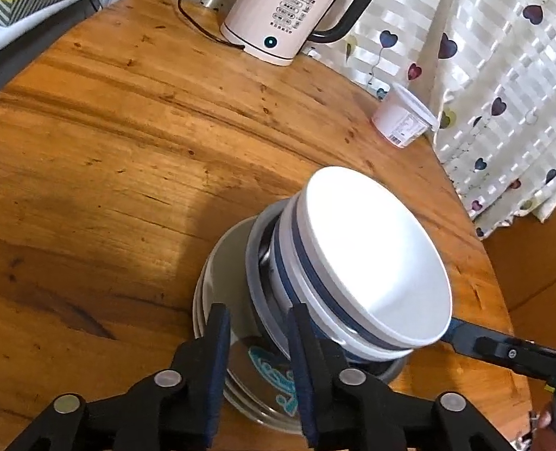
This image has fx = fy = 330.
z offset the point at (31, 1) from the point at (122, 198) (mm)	43
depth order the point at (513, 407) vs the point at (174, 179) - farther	point at (513, 407)
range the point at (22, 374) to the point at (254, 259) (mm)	140
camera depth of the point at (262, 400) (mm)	155
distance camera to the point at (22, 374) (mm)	121
